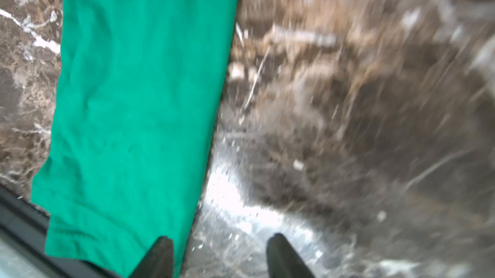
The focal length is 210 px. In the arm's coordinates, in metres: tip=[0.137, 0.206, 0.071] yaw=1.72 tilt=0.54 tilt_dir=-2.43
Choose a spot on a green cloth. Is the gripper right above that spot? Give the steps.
Green cloth: pixel (150, 0)
Spot straight below the gripper: (246, 199)
Gap right in the image ≈ -0.081 m
Gap up in the image ≈ 0.149 m
Image right, in the arm's axes = (cos(yaw), sin(yaw)) = (cos(1.72), sin(1.72)) = (-0.149, 0.989)
Image up, in the arm's axes = (-sin(yaw), cos(yaw)) = (-0.989, -0.149)
Move = gap right · image right + gap up · image up = -0.081 · (-0.149, 0.989) + 0.149 · (-0.989, -0.149) = (-0.135, -0.102) m
Target = tip + move = (0.137, 0.206) + (-0.135, -0.102) = (0.002, 0.104) m
Length of the move = √((-0.135)² + (-0.102)²) = 0.169 m
Lined up (within 0.02 m)? 0.169 ≥ 0.02, so no
